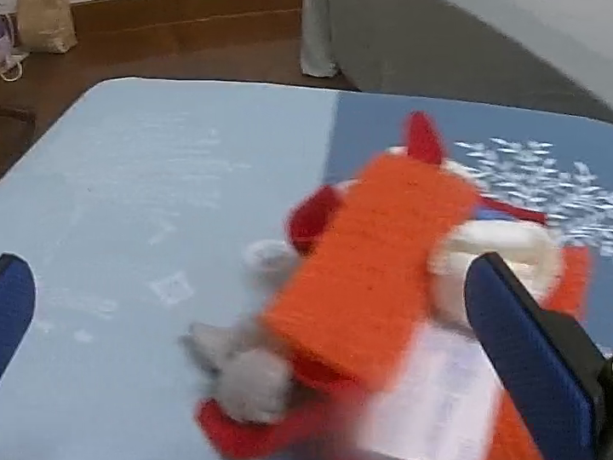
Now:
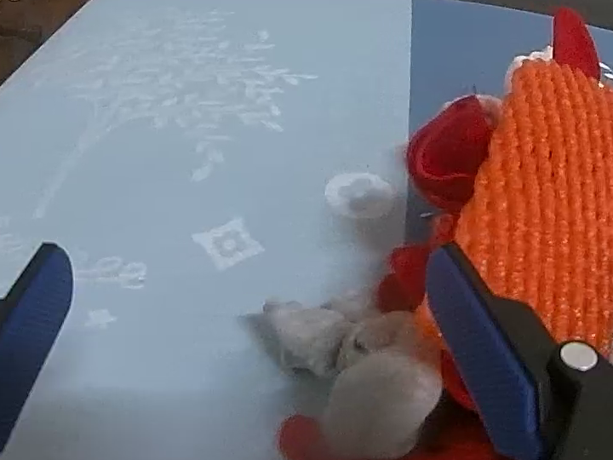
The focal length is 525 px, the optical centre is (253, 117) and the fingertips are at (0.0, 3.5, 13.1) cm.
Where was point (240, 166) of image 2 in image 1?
[185, 234]
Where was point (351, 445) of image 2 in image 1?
[235, 411]
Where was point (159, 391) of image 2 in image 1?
[119, 384]
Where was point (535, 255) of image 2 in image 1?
[351, 286]
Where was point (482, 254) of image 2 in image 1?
[311, 285]
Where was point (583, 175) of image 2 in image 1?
[401, 234]
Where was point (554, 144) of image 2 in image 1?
[382, 214]
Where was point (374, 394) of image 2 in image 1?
[247, 377]
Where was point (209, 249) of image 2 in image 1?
[159, 292]
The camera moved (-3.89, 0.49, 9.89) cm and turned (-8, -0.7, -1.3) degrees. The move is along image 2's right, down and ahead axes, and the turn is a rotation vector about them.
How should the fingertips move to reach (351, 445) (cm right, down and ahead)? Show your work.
Match in image 1: (235, 411)
Lens distortion: significant, but it mostly cancels in the depth
Without the rotation = (235, 411) rotated by (8, 0.7, 1.3) degrees = (237, 321)
Parallax in y = 321 - 445 = -124 px
Pixels from centre = 321 - 117 = 204 px
Depth = (focal length * move down - pixels from centre * move ahead) / parallax = (525 * 0.49 - 204 * 9.89) / (-124) = (257.25 - 2017.56) / (-124) = -1760.31 / (-124) = 14.2 cm
Right of the camera ≈ 3.1 cm
Down from the camera ≈ 10.5 cm
Offset = (right, down, depth) - fingertips = (3.1, 10.5, 14.2) - (0.0, 3.5, 13.1) = (3.1, 7.0, 1.1) cm
Between the fingers? no
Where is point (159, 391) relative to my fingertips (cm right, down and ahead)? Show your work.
Match in image 1: (119, 384)
Lens distortion: too large to triangulate
Depth ≈ 17.7 cm
Right of the camera ≈ -3.6 cm
Down from the camera ≈ 10.4 cm
Offset = (right, down, depth) - fingertips = (-3.6, 10.4, 17.7) - (0.0, 3.5, 13.1) = (-3.6, 6.9, 4.6) cm
Between the fingers? no
